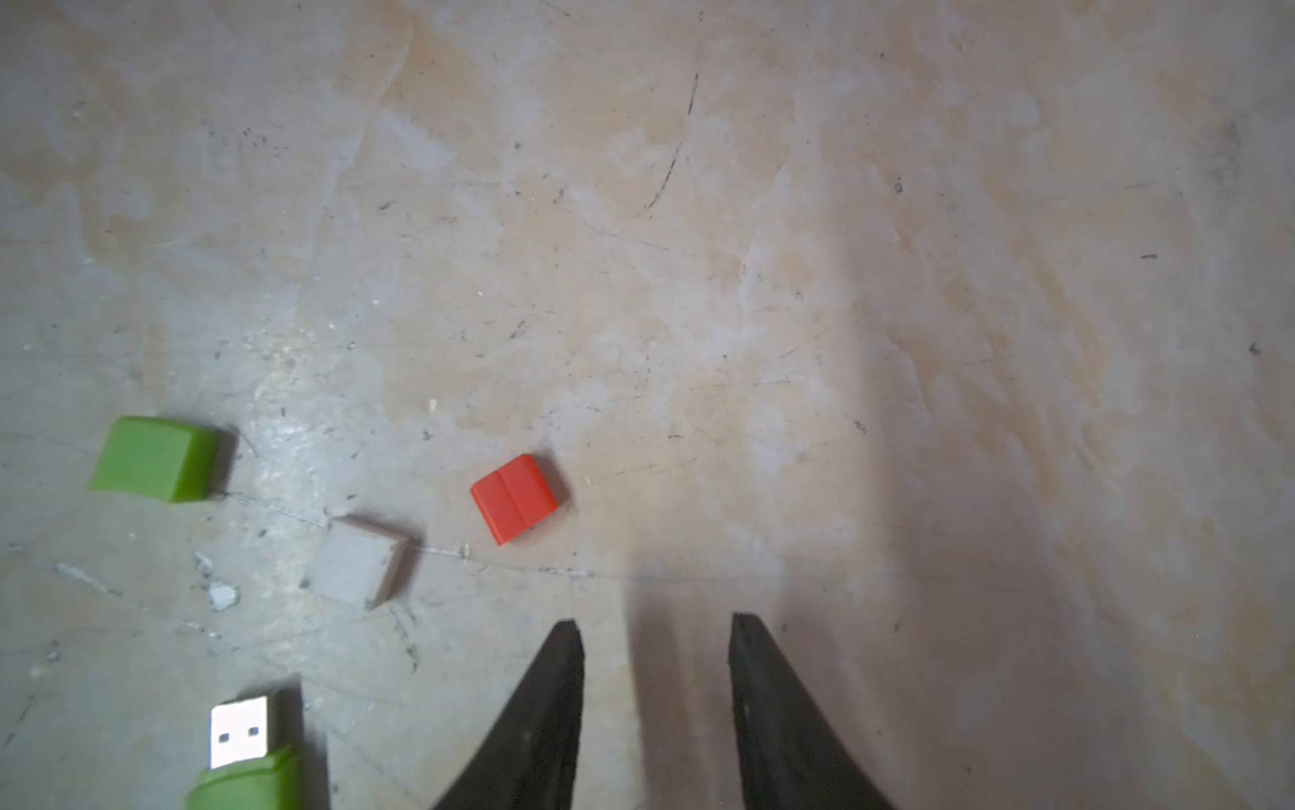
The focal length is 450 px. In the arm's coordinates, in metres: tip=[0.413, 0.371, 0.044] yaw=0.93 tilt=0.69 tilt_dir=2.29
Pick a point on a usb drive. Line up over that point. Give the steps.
Usb drive: at (253, 774)
Where the gripper would land: (637, 622)
Offset right in the picture ≈ -0.086 m
Offset up in the picture ≈ -0.025 m
Picture right, in the arm's axes = (cos(yaw), sin(yaw)) = (cos(0.93), sin(0.93)) = (0.598, 0.802)
Picture up, in the arm's axes = (-sin(yaw), cos(yaw)) = (-0.802, 0.598)
Move = offset right * picture right + offset up * picture up = -0.086 * (0.598, 0.802) + (-0.025) * (-0.802, 0.598) = (-0.031, -0.084) m
Target = tip + move = (0.413, 0.371) + (-0.031, -0.084) = (0.382, 0.287) m
Distance to move = sqrt((-0.031)^2 + (-0.084)^2) = 0.090 m
Lined up before moving (within 0.02 m)? 0.090 >= 0.02, so no
